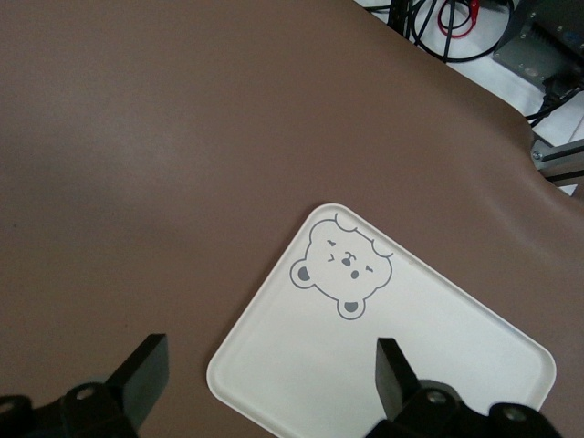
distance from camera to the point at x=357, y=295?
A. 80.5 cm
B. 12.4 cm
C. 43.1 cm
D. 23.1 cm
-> C
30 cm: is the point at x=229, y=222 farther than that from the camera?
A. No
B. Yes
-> B
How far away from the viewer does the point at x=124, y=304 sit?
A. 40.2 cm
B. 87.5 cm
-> A
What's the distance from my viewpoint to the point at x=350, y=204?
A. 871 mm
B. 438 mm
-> B
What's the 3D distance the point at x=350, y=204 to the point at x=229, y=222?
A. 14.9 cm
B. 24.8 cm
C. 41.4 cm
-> A
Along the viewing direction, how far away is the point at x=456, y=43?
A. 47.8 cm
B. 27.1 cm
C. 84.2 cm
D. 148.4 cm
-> A
